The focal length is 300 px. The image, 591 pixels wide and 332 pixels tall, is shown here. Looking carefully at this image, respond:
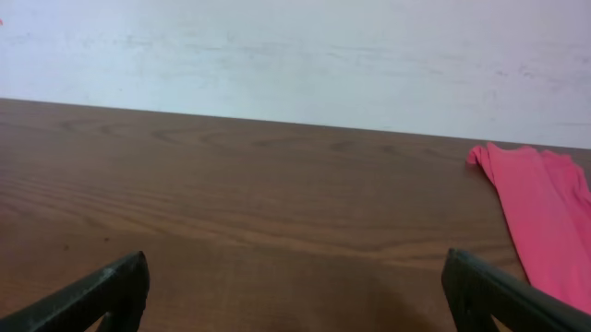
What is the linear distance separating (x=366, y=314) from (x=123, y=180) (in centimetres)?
35.7

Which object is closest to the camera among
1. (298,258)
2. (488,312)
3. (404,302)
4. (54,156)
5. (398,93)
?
(488,312)

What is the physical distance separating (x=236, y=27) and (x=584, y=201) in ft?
1.90

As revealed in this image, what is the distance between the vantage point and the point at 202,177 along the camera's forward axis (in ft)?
1.41

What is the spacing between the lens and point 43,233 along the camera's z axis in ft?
1.07

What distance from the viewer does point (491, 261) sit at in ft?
1.04

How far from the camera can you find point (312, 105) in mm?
583

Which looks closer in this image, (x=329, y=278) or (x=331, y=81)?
(x=329, y=278)

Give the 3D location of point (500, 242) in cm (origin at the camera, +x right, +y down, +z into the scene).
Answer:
(24.0, 8.9, 34.2)

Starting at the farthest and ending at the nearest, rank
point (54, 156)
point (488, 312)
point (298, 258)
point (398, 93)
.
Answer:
point (398, 93) > point (54, 156) > point (298, 258) > point (488, 312)

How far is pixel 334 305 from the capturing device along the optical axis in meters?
0.27

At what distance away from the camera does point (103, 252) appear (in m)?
0.31

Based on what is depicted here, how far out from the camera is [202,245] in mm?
320

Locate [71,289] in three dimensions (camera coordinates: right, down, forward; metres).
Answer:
(-0.051, 0.029, 0.068)

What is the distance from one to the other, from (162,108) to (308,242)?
1.538 ft

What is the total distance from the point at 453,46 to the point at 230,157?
418 millimetres

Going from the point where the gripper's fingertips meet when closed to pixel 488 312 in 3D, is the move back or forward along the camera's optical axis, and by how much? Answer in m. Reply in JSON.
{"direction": "back", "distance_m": 0.020}

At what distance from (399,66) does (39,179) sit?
588 millimetres

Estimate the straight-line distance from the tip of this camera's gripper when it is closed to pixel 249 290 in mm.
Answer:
202

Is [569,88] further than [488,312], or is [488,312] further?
[569,88]

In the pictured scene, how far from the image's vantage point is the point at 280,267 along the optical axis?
0.30 meters

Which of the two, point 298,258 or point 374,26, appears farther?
point 374,26

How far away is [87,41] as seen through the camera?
0.59 metres

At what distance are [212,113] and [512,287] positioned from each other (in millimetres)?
610

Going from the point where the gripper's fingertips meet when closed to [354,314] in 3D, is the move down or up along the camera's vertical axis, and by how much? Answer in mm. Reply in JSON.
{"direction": "down", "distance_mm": 96}

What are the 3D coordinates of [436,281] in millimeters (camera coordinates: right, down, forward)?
(141, 115, 292)

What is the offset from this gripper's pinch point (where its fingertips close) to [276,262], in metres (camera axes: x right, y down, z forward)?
(-0.016, 0.065, 0.210)
